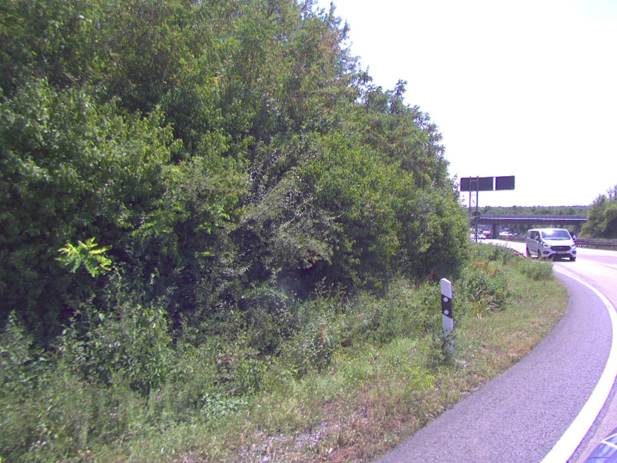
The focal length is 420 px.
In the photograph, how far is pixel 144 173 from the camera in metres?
5.93

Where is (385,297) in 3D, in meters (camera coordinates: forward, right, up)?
(9.15, 1.62, -1.35)

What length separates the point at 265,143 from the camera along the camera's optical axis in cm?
896

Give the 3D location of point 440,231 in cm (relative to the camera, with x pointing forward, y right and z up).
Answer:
(1264, 379, 0)

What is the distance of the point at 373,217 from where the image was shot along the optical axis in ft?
29.0

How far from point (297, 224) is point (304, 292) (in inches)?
52.3

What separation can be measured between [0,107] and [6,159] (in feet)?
2.62

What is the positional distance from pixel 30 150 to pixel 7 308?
1911 millimetres

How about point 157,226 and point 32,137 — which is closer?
point 32,137

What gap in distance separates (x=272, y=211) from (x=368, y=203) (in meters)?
2.65

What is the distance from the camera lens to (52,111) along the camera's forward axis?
5389 millimetres

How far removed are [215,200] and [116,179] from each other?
5.63 feet

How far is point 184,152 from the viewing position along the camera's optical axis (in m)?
6.53

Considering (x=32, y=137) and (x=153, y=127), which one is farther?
(x=153, y=127)

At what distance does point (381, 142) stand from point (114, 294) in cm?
1145

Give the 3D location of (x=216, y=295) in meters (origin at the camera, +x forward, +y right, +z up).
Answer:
(6.66, -1.48, -0.98)

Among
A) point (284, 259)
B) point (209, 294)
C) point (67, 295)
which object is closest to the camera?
point (67, 295)

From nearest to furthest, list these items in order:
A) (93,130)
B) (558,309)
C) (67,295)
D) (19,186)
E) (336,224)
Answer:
(19,186), (67,295), (93,130), (336,224), (558,309)

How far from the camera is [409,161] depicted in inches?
548

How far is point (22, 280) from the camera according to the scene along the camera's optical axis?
4.67m

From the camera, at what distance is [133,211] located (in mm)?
5492

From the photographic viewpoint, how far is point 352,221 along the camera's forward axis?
8889 millimetres

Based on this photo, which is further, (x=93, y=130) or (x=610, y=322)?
(x=610, y=322)
